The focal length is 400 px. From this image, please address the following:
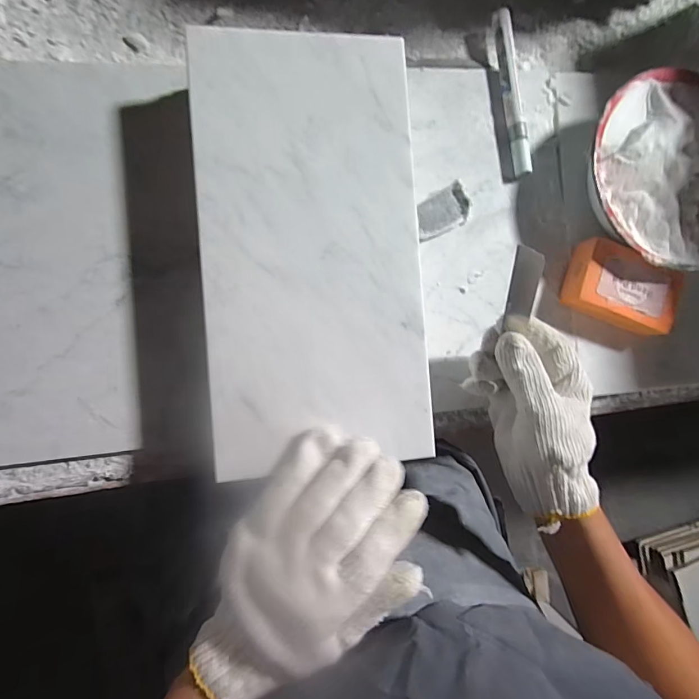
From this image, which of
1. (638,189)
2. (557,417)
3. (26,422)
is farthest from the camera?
(638,189)

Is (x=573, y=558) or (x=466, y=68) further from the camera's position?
(x=466, y=68)

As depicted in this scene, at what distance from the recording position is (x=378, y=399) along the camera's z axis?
0.281m

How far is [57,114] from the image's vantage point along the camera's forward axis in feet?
1.014

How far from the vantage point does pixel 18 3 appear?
31.8cm

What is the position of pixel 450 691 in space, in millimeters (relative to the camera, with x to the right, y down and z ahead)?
(43, 146, 170)

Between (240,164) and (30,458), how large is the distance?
10.42 inches

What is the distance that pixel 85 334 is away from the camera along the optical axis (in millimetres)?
306

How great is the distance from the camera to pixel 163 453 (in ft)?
1.046

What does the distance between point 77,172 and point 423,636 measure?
1.288ft

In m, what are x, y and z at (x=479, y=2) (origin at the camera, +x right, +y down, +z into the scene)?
(0.124, -0.331, 0.381)

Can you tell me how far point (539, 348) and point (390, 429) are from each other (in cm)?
12.2

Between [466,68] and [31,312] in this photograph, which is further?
[466,68]

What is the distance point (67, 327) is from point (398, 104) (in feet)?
0.977

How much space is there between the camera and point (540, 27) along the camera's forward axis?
38.9cm

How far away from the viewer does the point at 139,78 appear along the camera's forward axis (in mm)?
321

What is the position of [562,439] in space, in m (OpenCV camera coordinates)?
(0.143, 0.060, 0.268)

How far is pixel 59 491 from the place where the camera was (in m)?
0.318

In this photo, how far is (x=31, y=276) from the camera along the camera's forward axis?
11.96 inches

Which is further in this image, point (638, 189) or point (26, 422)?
point (638, 189)

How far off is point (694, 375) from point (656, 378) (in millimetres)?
49

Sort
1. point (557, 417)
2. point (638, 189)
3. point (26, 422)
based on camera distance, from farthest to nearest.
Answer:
point (638, 189), point (26, 422), point (557, 417)

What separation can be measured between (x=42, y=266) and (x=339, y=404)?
9.88 inches
